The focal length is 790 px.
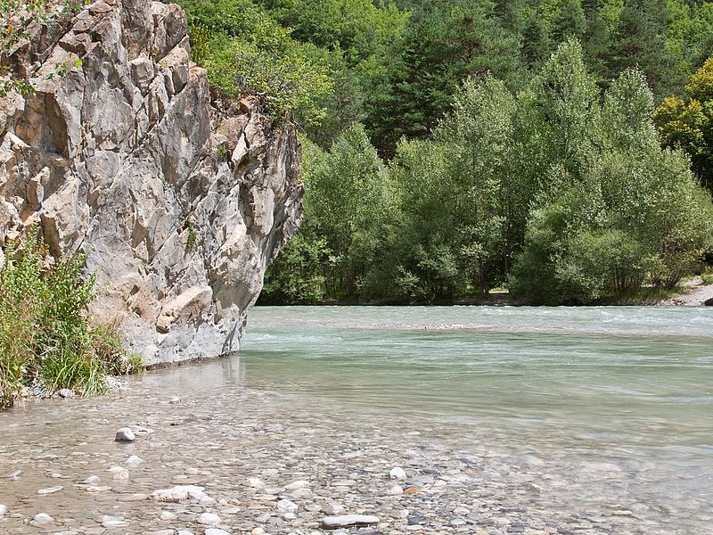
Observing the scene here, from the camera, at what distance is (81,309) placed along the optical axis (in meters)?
12.2

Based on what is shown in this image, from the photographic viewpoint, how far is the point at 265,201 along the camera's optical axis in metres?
17.6

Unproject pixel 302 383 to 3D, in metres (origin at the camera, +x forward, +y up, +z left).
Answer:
(12.54, -1.84, 0.85)

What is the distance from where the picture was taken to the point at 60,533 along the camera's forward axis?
16.0 ft

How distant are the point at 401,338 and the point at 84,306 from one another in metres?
13.0

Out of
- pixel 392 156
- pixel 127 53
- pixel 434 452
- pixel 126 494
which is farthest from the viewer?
pixel 392 156

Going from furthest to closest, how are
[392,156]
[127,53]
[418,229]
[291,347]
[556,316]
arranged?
[392,156], [418,229], [556,316], [291,347], [127,53]

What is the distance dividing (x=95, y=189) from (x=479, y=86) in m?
43.4

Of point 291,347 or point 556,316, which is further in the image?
point 556,316

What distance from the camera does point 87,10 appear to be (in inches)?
504

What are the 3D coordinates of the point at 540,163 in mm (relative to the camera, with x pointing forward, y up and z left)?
(49974, 6592, -11685)

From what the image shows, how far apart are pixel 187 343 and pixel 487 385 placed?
20.3ft

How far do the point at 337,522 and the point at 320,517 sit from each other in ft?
0.72

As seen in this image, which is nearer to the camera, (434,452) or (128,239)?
(434,452)

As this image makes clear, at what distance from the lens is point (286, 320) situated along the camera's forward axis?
106 ft

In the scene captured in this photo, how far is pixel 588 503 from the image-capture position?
18.7 ft

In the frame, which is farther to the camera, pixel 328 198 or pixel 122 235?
pixel 328 198

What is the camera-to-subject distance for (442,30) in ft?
208

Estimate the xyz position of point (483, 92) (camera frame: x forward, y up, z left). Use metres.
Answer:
(52.51, 11.66, -8.46)

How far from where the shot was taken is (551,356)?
17.6m

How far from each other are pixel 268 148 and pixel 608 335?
12.3 m

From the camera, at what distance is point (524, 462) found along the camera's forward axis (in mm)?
6981

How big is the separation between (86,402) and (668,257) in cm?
4104
